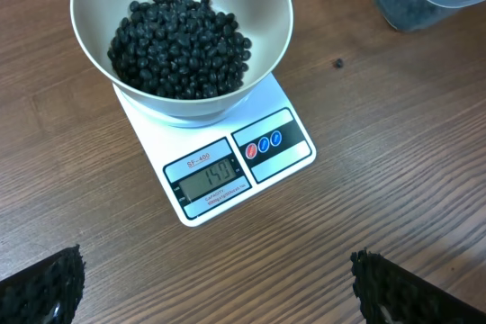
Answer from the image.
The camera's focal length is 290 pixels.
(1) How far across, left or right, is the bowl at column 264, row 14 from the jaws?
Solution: 1.4 inches to the right.
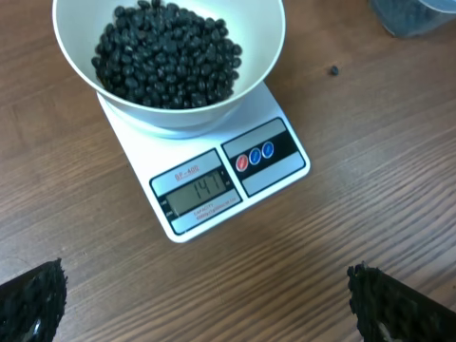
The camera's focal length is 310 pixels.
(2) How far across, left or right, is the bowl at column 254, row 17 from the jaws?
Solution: 1.3 inches to the right.
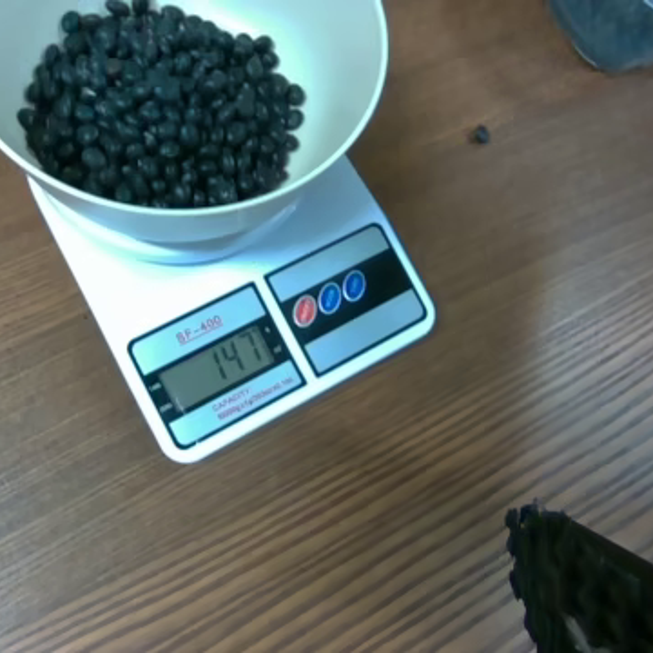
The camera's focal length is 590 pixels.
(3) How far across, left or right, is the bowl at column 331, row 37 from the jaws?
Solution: 1.4 inches to the right.
